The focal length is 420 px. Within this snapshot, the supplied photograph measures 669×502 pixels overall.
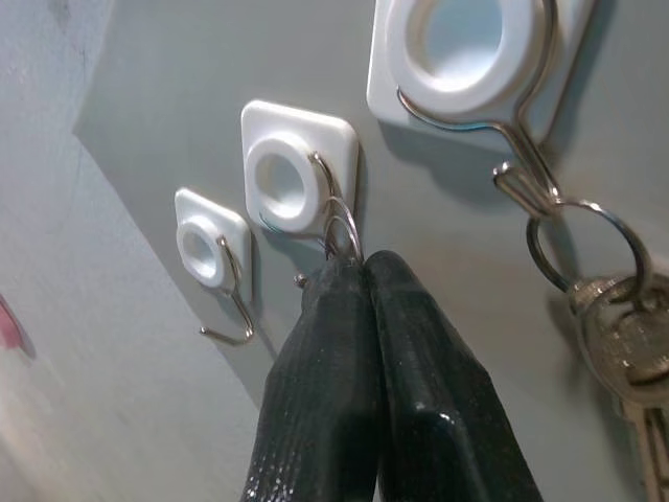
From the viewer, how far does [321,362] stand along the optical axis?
0.205 ft

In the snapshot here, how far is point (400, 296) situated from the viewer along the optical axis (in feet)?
0.252

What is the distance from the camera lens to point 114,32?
154mm

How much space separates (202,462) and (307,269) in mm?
233

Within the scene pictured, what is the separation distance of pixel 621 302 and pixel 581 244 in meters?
0.013

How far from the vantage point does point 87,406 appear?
45.8 centimetres

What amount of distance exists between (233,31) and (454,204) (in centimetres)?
7.8

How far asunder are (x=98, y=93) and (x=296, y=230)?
4.71 inches

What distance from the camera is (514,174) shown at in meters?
0.080

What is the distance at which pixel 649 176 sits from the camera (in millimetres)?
74

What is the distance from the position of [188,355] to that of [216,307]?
6.6 cm

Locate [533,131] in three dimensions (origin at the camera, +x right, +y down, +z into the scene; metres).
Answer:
(0.038, -0.021, 0.080)

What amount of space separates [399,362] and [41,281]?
0.407 meters

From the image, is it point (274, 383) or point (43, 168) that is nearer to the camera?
point (274, 383)

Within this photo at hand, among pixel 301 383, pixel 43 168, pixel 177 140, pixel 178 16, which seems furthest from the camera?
pixel 43 168

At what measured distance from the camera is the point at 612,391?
0.086 metres

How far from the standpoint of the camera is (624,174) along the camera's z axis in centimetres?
7.6

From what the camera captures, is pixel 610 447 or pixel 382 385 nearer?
pixel 382 385

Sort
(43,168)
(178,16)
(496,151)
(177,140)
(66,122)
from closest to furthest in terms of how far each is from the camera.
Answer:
(496,151) → (178,16) → (177,140) → (66,122) → (43,168)

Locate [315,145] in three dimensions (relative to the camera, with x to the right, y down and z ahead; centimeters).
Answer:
(-0.5, -2.7, 11.6)

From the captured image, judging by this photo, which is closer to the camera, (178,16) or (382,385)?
(382,385)

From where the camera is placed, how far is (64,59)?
18.8 cm

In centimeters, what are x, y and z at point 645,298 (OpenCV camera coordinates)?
(5.6, 1.0, 7.6)
